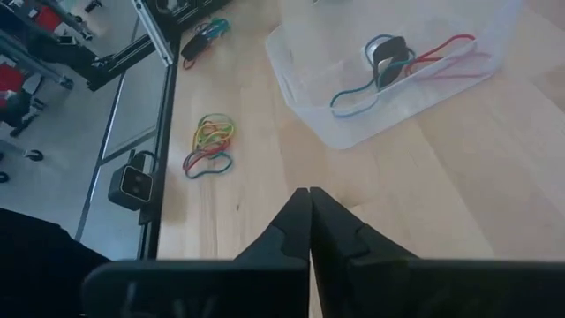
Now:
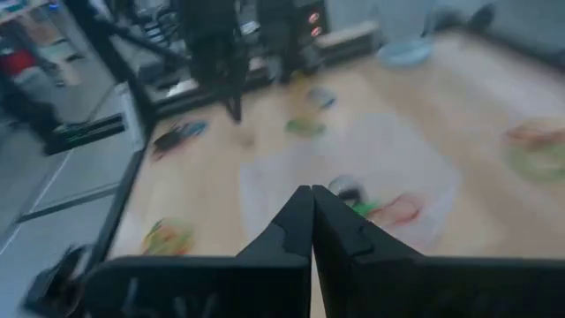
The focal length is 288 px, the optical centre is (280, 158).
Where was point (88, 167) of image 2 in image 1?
[138, 108]
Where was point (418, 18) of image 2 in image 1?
out of view
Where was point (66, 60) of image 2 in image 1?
[86, 9]
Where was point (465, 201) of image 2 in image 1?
[535, 23]
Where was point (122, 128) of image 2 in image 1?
[153, 46]
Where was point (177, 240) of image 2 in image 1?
[222, 131]
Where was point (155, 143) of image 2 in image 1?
[183, 52]
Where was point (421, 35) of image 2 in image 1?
out of view
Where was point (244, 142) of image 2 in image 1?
[271, 26]
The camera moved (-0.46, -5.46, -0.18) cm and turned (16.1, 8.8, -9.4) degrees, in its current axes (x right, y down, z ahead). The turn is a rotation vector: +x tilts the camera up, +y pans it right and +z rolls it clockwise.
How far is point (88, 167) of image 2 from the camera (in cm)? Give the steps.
In image 1: (138, 108)
Lens distortion: small
Corrected for the turn = (138, 108) rotated by (-16.1, -8.8, 9.4) degrees = (86, 161)
Parallax in y = 161 - 167 = -6 px, too small to triangulate
Depth ≈ 212.1 cm
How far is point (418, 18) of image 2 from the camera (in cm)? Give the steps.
In image 1: out of view, so can't triangulate
Depth ≈ 54.5 cm
